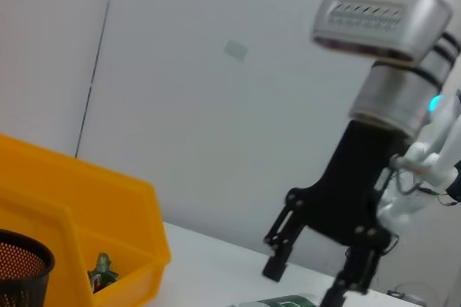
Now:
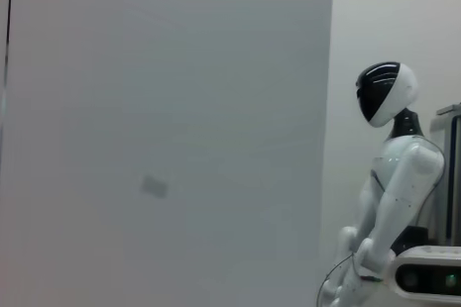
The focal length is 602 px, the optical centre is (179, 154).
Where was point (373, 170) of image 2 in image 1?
[459, 90]
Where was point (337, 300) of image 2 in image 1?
[390, 206]
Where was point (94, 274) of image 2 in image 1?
[171, 117]
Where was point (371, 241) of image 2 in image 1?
[437, 156]
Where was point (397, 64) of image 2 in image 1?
out of view
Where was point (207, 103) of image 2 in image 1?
out of view
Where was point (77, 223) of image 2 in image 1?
[164, 72]
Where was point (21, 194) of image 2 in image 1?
[121, 39]
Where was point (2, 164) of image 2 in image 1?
[109, 10]
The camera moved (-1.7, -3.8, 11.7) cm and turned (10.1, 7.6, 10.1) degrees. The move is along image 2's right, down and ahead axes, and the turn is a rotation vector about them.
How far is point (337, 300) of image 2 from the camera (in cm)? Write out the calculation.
Same point in image 1: (390, 206)
Lens distortion: small
Corrected for the turn = (390, 206) rotated by (-10.1, -7.6, -10.1) degrees = (323, 280)
Parallax in y = 280 − 300 = -20 px
Pixels from centre = 280 − 154 = 126 px
Depth = (focal length × move down − pixels from centre × move ahead) ÷ parallax = (602 × (-3.8) − 126 × 11.7) ÷ (-20) = (-2287.6 − 1474.2) ÷ (-20) = -3761.8 ÷ (-20) = 188.1 cm
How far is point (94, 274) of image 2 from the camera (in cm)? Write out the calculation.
Same point in image 1: (171, 117)
Lens distortion: small
Corrected for the turn = (171, 117) rotated by (-10.1, -7.6, -10.1) degrees = (93, 232)
Parallax in y = 232 − 274 = -42 px
Pixels from centre = 232 − 154 = 78 px
Depth = (focal length × move down − pixels from centre × move ahead) ÷ parallax = (602 × (-3.8) − 78 × 11.7) ÷ (-42) = (-2287.6 − 912.6) ÷ (-42) = -3200.2 ÷ (-42) = 76.2 cm
